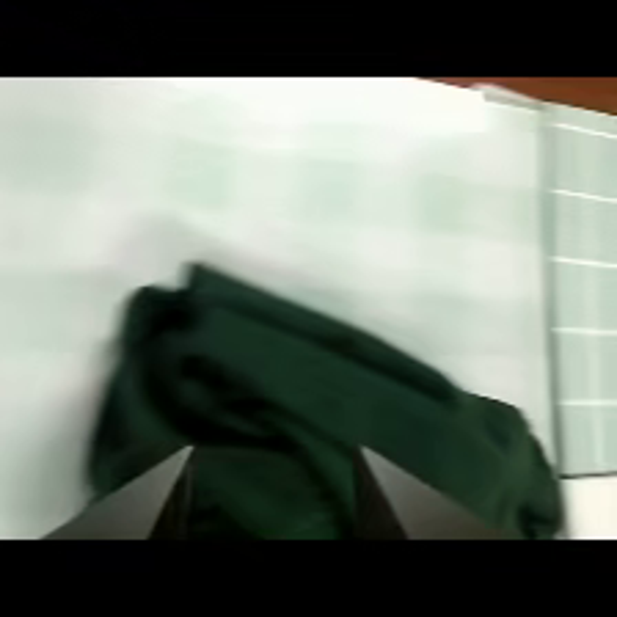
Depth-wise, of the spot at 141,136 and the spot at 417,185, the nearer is the spot at 141,136.
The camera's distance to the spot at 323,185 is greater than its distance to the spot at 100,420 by 68 millimetres.
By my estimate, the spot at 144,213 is 349 millimetres from the camera.
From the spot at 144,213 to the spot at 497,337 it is 243 millimetres.
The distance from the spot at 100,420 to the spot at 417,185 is 253 millimetres.
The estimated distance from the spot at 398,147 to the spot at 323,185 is 65 millimetres.
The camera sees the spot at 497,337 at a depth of 422 millimetres.
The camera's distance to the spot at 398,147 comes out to 419 millimetres.
